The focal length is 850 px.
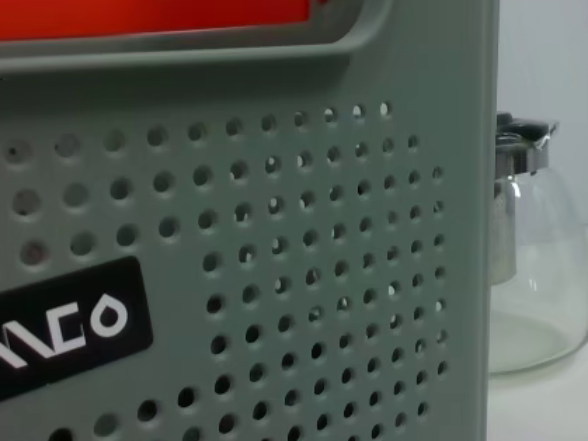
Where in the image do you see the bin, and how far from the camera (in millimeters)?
[188, 332], 201 millimeters

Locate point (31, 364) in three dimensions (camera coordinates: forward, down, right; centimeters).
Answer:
(17.8, 3.0, -5.4)

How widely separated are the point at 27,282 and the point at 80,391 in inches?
1.06

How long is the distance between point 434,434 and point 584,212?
19.65 inches

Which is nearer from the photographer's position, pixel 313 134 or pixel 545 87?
pixel 313 134

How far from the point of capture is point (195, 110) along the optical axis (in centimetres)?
19.6

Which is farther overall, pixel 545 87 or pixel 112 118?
pixel 545 87

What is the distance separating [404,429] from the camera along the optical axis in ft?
0.835

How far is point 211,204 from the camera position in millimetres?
201

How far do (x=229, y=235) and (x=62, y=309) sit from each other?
0.143 feet

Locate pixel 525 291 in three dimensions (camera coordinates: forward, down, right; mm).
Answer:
(422, 35, 115)

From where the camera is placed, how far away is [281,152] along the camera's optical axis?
8.38 inches

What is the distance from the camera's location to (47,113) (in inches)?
6.85

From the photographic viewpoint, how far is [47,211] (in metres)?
0.177

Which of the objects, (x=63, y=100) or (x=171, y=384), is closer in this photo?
(x=63, y=100)

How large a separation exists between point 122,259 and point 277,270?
4.3cm

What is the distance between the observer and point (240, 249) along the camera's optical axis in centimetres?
20.8

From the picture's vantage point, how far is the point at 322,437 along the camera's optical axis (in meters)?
0.232
